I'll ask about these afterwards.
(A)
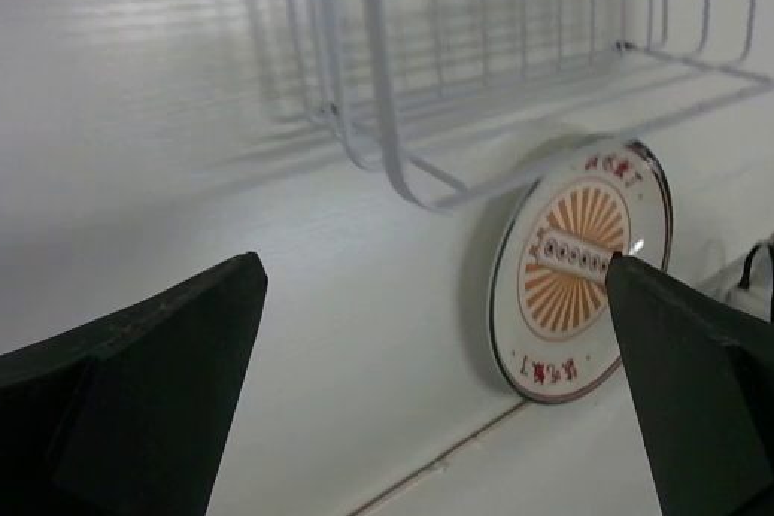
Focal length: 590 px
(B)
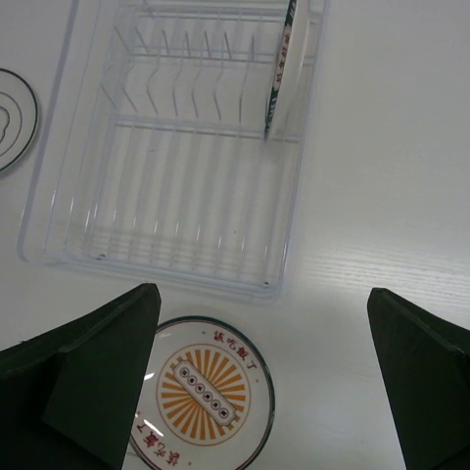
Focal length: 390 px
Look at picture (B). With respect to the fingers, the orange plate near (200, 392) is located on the left.
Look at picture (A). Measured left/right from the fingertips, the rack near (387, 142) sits 3.0 centimeters left.
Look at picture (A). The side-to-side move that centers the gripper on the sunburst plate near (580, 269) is 9.9 centimeters right.
